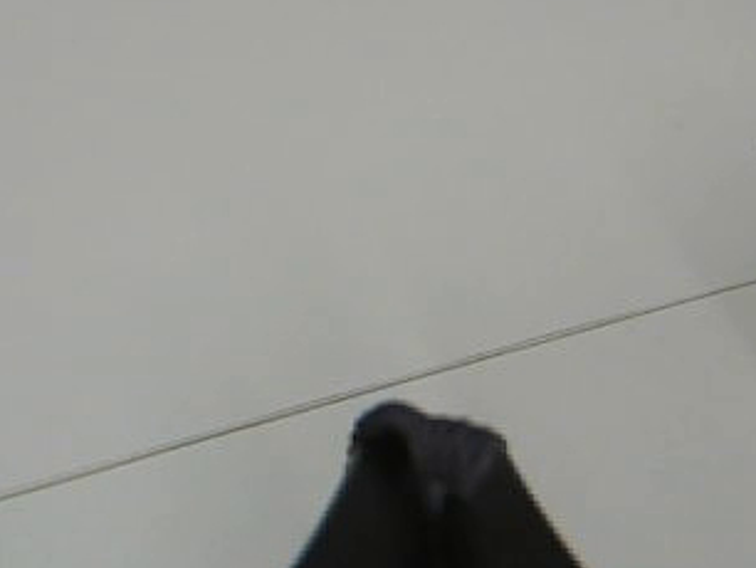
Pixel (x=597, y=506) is 0.0 in above the work surface.
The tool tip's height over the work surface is 15.8 in.
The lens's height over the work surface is 20.0 in.
